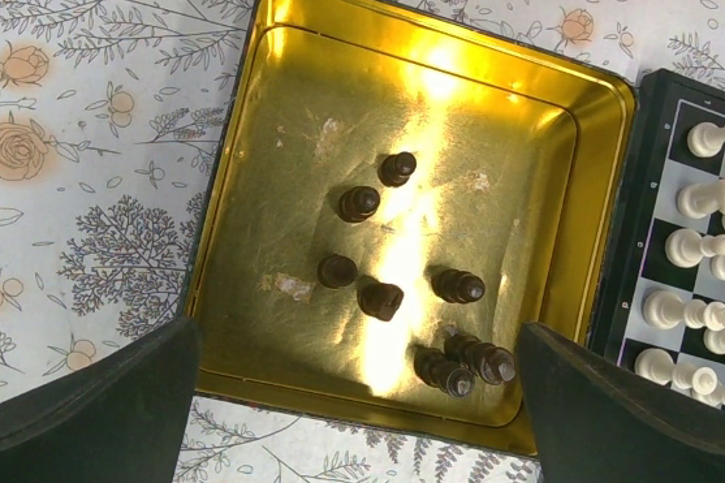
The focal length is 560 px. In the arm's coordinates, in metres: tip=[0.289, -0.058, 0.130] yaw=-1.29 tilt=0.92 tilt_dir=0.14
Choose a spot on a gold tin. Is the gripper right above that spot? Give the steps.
Gold tin: at (375, 81)
Going straight down, the gripper lands at: (319, 310)
Error right in the picture ≈ 0.026 m
Error up in the picture ≈ 0.111 m
Picture right, in the arm's axes = (cos(yaw), sin(yaw)) = (cos(-1.29), sin(-1.29)) = (0.277, -0.961)
Picture up, in the arm's axes = (-sin(yaw), cos(yaw)) = (0.961, 0.277)
Move = error right × picture right + error up × picture up = 0.026 × (0.277, -0.961) + 0.111 × (0.961, 0.277) = (0.114, 0.006) m
Target = tip + move = (0.289, -0.058) + (0.114, 0.006) = (0.403, -0.052) m
Distance to move = √(0.114² + 0.006²) = 0.114 m
Lined up (within 0.02 m)? 0.114 ≥ 0.02, so no
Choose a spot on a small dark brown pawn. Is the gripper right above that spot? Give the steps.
Small dark brown pawn: at (359, 203)
Going straight down, the gripper lands at: (319, 310)
Error right in the picture ≈ 0.015 m
Error up in the picture ≈ 0.049 m
Picture right, in the arm's axes = (cos(yaw), sin(yaw)) = (cos(-1.29), sin(-1.29)) = (0.277, -0.961)
Picture up, in the arm's axes = (-sin(yaw), cos(yaw)) = (0.961, 0.277)
Move = error right × picture right + error up × picture up = 0.015 × (0.277, -0.961) + 0.049 × (0.961, 0.277) = (0.051, -0.001) m
Target = tip + move = (0.289, -0.058) + (0.051, -0.001) = (0.340, -0.059) m
Distance to move = √(0.051² + (-0.001)²) = 0.051 m
Lined up (within 0.02 m)? 0.051 ≥ 0.02, so no
